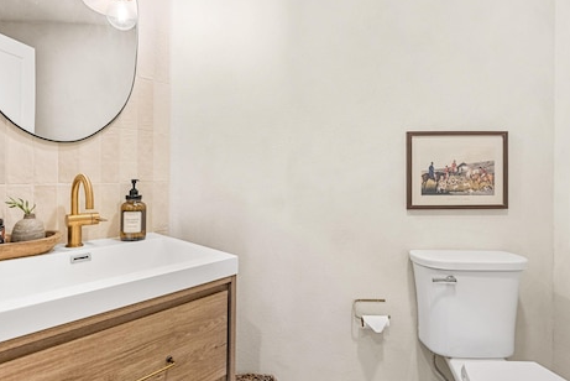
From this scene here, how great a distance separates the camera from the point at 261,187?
1.65 m

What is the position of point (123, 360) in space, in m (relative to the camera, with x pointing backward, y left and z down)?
(-0.92, 0.40, 0.42)

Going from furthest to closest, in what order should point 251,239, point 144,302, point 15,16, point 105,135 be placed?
point 251,239, point 105,135, point 15,16, point 144,302

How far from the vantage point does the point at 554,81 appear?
166 cm

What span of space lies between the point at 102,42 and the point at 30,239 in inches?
30.4

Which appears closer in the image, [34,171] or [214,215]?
[34,171]

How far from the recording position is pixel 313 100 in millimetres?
1626

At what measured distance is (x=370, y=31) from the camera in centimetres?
162

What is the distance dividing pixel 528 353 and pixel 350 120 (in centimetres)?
131

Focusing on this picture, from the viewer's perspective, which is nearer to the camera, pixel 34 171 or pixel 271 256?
pixel 34 171

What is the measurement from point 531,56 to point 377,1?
2.38ft

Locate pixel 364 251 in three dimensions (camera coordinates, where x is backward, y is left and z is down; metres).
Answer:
(-1.68, -0.35, 0.27)

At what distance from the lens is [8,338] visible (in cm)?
73

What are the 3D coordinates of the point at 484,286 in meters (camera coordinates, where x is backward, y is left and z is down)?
(-1.50, -0.78, 0.37)

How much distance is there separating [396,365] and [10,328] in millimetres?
1504

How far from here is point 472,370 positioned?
1334mm

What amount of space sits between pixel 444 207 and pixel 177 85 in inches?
51.6

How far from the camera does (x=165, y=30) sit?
1.59 meters

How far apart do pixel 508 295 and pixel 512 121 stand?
2.45ft

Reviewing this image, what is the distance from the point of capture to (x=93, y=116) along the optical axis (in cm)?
136

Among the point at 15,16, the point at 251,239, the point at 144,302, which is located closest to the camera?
the point at 144,302

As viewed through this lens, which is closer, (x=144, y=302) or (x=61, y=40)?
(x=144, y=302)

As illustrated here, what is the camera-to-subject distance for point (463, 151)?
1.64 metres
